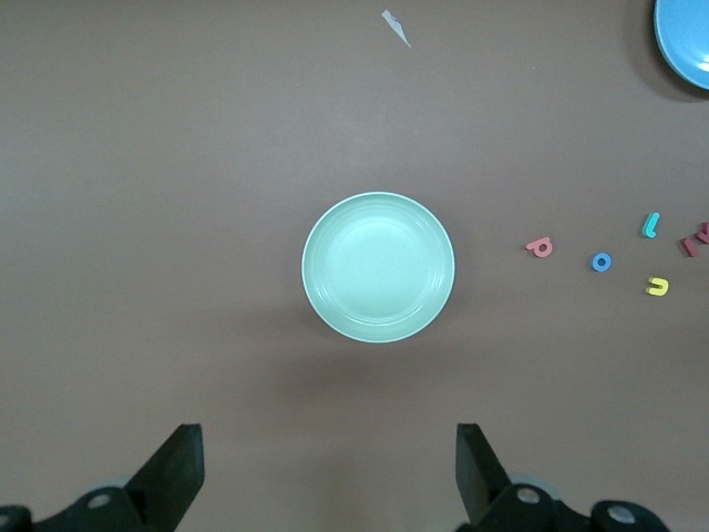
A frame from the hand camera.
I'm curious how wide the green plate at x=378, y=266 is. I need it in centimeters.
19.8

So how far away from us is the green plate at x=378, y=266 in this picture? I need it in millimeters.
575

